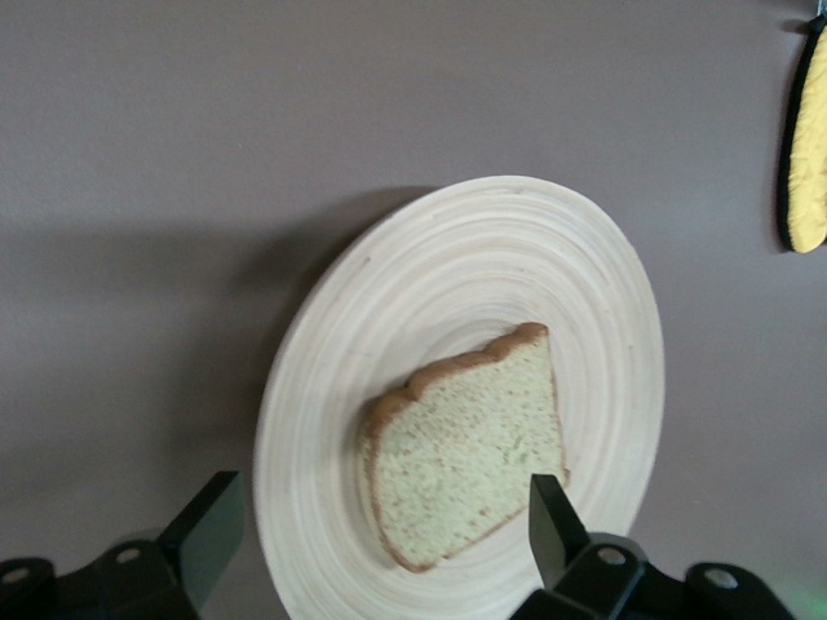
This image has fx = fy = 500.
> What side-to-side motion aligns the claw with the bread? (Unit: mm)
43 mm right.
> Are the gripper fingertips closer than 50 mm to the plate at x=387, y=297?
No.
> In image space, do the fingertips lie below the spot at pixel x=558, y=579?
No.
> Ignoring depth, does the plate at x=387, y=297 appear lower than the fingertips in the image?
No.
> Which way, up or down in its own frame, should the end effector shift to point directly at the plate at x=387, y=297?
Up.
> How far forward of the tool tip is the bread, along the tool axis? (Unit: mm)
About 129 mm.
